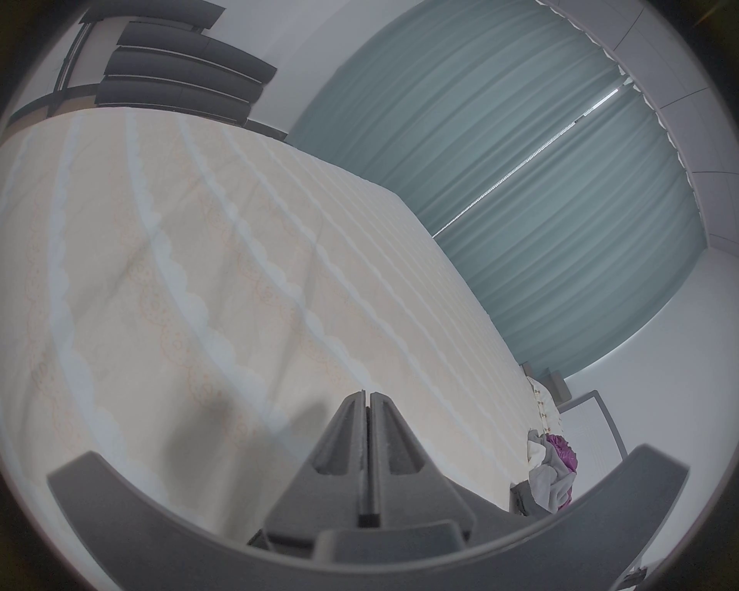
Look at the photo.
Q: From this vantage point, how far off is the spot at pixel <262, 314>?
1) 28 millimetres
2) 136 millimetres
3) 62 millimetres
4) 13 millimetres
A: 2) 136 millimetres
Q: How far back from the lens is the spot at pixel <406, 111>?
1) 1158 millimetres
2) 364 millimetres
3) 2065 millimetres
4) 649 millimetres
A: 1) 1158 millimetres
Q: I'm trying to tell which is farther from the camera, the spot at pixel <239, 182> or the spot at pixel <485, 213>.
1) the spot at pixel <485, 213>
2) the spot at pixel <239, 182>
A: 1) the spot at pixel <485, 213>
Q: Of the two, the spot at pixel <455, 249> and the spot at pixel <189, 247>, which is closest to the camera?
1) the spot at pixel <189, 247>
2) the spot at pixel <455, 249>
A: 1) the spot at pixel <189, 247>
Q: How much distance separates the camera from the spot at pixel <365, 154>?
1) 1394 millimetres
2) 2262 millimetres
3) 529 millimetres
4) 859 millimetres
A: 1) 1394 millimetres
